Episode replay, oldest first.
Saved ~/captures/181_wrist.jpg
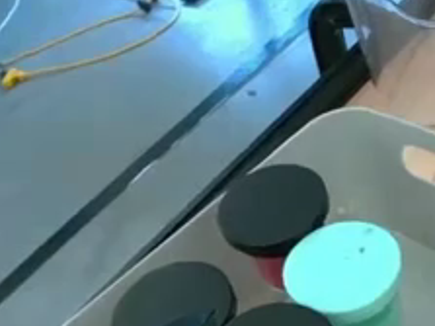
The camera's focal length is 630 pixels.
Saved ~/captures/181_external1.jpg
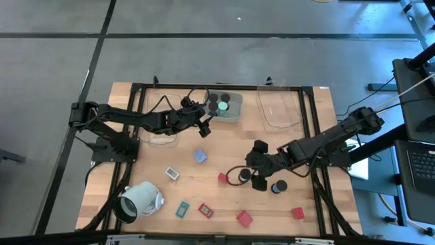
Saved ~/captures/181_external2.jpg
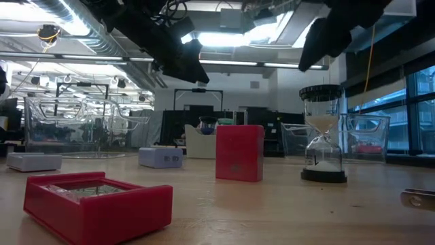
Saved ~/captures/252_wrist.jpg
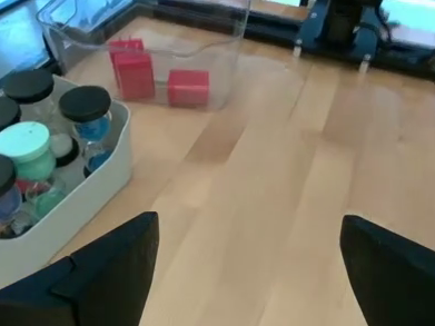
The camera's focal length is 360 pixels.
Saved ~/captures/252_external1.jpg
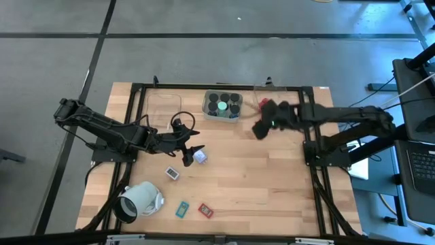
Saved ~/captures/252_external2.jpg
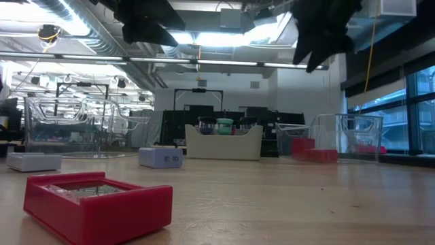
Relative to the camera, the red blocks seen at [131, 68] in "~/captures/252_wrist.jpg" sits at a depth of 46 centimetres.
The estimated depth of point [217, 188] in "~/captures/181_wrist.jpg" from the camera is 41 centimetres.
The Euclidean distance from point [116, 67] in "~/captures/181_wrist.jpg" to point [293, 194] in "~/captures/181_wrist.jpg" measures 245 centimetres.
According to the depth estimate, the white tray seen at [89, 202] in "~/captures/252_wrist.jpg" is 34 centimetres from the camera.
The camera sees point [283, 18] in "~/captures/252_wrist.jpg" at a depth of 65 centimetres.
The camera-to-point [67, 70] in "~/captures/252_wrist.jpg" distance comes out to 47 centimetres.
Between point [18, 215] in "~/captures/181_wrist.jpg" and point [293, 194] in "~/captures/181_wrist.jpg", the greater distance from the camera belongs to point [18, 215] in "~/captures/181_wrist.jpg".
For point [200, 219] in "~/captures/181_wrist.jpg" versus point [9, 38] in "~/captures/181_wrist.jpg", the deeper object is point [9, 38] in "~/captures/181_wrist.jpg".
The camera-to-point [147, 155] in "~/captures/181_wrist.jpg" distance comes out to 209 centimetres.
